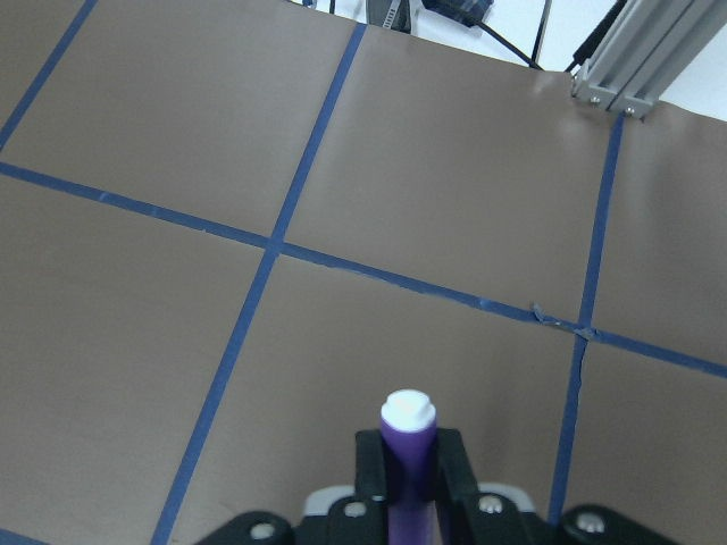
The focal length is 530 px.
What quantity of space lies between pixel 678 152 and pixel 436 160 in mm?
212

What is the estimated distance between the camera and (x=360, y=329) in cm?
38.9

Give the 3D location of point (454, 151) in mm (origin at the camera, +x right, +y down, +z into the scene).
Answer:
(68, -99, 441)

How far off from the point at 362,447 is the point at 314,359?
0.239 meters

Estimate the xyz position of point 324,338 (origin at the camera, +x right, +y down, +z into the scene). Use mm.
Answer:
(-35, 49, 386)

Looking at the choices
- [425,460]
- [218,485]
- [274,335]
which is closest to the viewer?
[425,460]

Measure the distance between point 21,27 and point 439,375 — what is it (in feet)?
1.472

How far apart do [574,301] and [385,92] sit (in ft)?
0.759

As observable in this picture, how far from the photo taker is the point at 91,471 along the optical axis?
1.143 feet

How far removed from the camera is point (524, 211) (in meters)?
0.429

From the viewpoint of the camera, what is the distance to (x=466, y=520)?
0.363 feet

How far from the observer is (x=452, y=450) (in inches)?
5.57

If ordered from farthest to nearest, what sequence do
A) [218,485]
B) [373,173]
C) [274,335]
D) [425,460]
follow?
[373,173] > [274,335] > [218,485] > [425,460]

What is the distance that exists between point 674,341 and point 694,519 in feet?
0.411

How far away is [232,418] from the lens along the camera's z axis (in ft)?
1.197

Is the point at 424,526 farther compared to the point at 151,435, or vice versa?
the point at 151,435

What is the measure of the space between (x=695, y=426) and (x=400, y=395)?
1.106 feet

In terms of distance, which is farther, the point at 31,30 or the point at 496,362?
the point at 31,30

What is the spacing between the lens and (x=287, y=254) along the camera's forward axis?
1.325ft

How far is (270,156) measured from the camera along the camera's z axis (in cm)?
42.8

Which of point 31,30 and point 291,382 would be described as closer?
point 291,382

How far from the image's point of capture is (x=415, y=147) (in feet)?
1.441

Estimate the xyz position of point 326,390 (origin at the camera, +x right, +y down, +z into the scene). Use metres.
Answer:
(-0.033, 0.084, 0.375)
